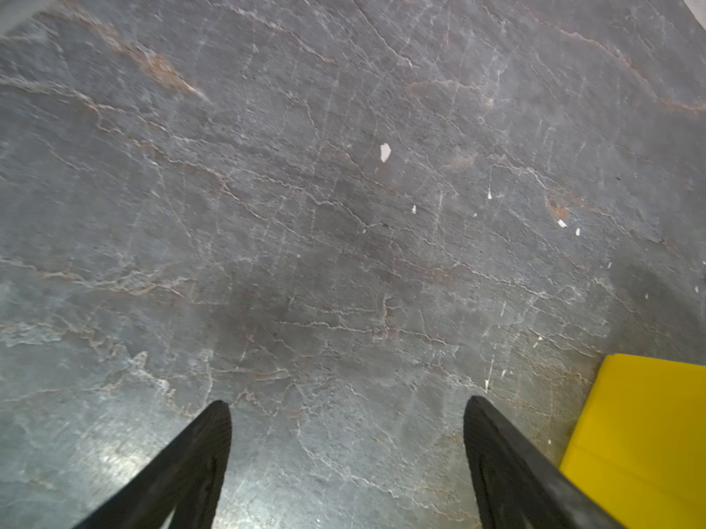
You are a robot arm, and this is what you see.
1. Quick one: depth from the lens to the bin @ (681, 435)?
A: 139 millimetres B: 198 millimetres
A
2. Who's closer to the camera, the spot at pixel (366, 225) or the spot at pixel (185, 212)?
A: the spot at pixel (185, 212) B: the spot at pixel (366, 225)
A
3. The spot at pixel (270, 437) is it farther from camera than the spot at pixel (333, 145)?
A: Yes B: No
B
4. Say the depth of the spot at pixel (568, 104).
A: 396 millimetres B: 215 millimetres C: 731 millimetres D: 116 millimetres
B
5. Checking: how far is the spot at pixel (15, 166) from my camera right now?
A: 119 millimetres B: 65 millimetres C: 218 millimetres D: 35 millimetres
A
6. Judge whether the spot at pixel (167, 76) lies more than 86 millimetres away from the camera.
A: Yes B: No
A
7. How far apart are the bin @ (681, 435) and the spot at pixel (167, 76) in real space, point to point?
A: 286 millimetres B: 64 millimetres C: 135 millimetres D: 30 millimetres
A
